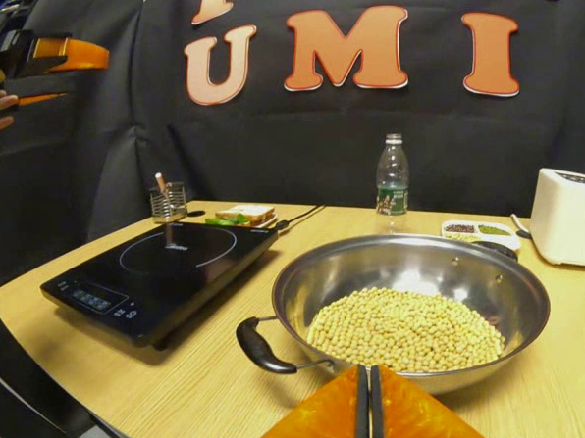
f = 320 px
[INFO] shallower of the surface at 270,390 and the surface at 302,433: surface at 302,433
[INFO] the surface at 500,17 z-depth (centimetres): 56.5
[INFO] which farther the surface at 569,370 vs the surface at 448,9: surface at 448,9
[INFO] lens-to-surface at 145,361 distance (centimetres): 28.4
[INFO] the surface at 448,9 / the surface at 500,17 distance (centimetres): 15.7
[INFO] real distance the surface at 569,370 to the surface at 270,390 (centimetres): 28.9
